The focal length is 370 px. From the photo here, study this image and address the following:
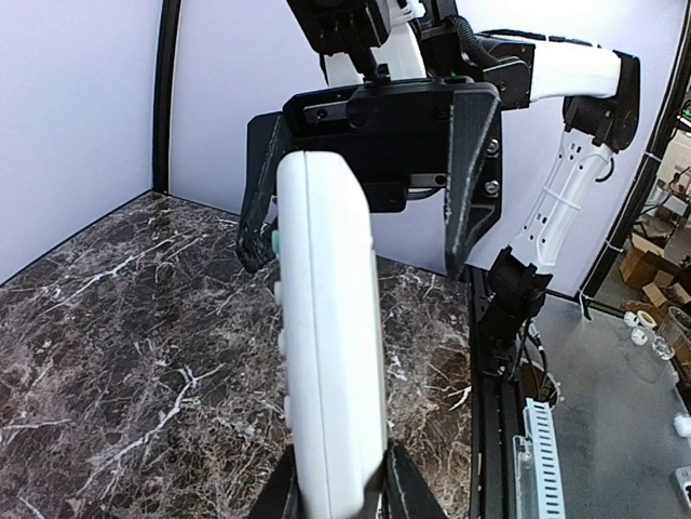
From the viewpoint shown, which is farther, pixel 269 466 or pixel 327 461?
pixel 269 466

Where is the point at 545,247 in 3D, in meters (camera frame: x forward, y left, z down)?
(0.432, -0.273, -0.018)

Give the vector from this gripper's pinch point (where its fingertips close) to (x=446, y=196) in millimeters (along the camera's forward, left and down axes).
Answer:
(32, -36, -77)

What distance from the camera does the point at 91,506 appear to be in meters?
0.233

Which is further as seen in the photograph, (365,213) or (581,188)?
(581,188)

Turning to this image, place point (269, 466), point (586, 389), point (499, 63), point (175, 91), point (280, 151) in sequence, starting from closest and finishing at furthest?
point (280, 151), point (499, 63), point (269, 466), point (586, 389), point (175, 91)

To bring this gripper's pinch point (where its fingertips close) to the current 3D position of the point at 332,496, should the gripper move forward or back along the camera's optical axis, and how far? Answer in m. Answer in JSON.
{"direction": "back", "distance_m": 0.026}

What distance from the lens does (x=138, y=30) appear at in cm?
56.8

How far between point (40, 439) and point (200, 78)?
28.40 inches

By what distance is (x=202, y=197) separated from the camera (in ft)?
2.752

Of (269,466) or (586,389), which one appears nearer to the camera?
(269,466)

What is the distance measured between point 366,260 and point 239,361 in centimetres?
39.4

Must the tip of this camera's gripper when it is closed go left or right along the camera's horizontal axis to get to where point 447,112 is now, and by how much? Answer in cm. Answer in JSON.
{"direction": "right", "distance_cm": 4.7}

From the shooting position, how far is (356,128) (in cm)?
17.1

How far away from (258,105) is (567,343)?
2.461 feet

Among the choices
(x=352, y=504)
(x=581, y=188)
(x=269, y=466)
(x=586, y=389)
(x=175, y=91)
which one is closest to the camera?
(x=352, y=504)

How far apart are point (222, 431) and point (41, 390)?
0.223 metres

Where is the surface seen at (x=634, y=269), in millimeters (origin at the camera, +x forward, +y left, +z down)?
(2685, -2780, 80)

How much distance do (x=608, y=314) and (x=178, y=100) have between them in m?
1.089

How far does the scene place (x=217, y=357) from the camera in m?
0.426

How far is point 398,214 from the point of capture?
2.408 feet

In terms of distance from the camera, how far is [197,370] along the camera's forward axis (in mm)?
403

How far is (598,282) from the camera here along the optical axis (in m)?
0.661

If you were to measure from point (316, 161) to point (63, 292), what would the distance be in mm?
549

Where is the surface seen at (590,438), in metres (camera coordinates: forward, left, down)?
(0.393, -0.355, 0.248)

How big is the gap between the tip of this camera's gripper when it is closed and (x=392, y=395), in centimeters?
35.9

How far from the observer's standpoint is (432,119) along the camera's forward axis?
156mm
